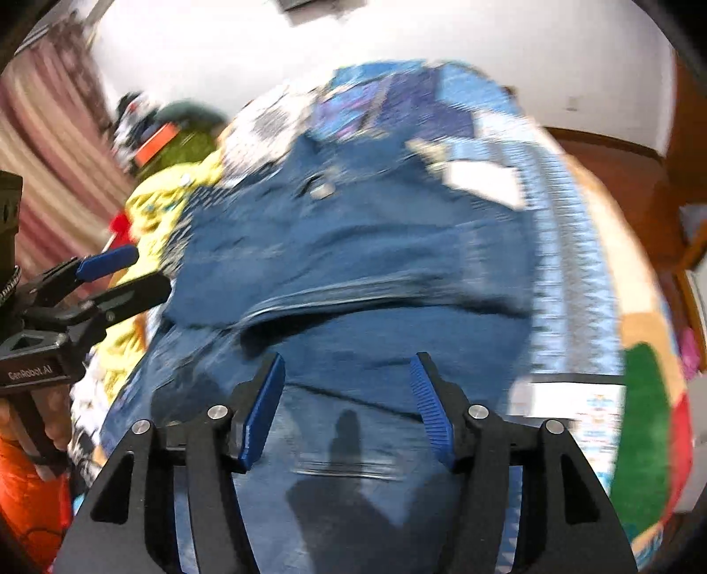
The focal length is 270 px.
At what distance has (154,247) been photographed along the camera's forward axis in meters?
0.50

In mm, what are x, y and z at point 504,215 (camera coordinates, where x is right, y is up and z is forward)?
(162, 79, 235)

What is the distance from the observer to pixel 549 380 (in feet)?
0.49

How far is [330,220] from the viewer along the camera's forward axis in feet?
0.99

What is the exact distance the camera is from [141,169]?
4.127ft

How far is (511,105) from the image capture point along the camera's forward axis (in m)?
0.44

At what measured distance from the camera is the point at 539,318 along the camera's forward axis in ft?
0.59

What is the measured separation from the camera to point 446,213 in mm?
259

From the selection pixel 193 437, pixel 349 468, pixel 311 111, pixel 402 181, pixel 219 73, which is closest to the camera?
pixel 193 437

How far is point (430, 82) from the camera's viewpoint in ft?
1.51

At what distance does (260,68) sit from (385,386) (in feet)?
5.60

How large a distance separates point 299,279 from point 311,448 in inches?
6.15

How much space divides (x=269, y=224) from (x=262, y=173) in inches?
10.48

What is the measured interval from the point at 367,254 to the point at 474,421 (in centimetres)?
18.0

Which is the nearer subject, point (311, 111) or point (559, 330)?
point (559, 330)

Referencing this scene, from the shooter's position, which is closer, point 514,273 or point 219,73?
point 514,273

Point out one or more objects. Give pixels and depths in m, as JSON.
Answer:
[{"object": "jacket", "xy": [354, 247], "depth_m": 0.240}, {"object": "yellow garment", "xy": [155, 208], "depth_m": 0.526}]

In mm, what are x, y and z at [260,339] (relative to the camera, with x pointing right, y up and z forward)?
(-73, -40, 225)
